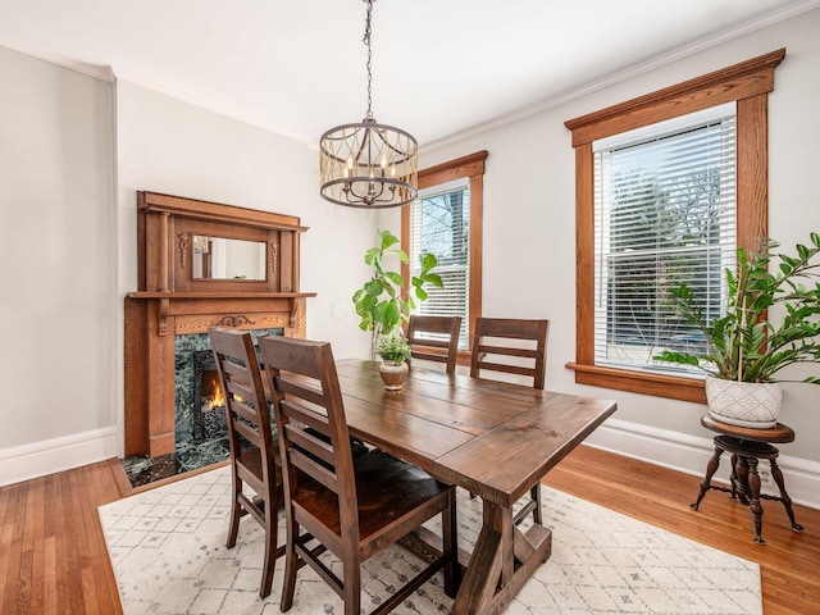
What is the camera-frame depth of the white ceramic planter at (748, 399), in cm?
188.6
